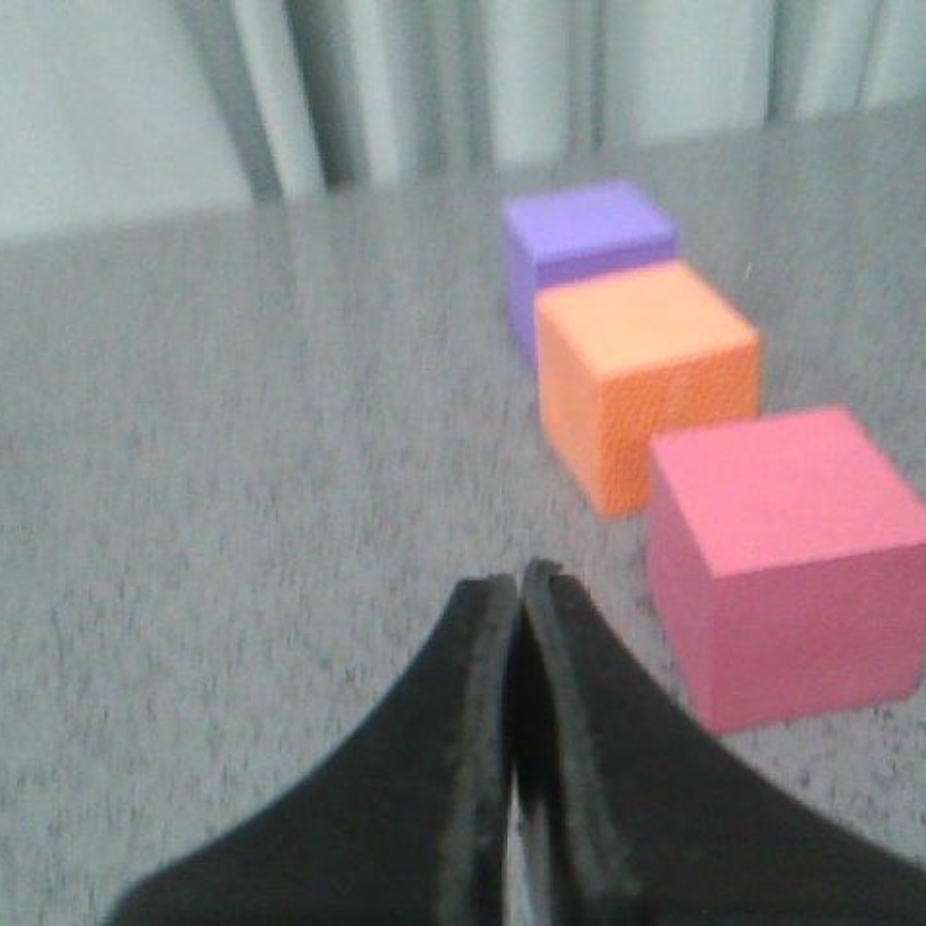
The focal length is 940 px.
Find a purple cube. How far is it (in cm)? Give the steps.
Location: (583, 242)
Edge pixels: (507, 294), (639, 191)
Apparent span = √((639 − 507)² + (294 − 191)²) = 167 px
Actual span ≈ 7.5 cm
Depth = focal length × actual span ÷ apparent span = 940 × 7.5 ÷ 167 = 42.2 cm
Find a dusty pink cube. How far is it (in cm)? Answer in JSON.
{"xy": [795, 564], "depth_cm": 22.9}
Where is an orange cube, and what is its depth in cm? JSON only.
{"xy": [645, 377], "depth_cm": 30.7}
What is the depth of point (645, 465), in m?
0.328
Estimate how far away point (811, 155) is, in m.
0.605
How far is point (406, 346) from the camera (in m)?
0.448
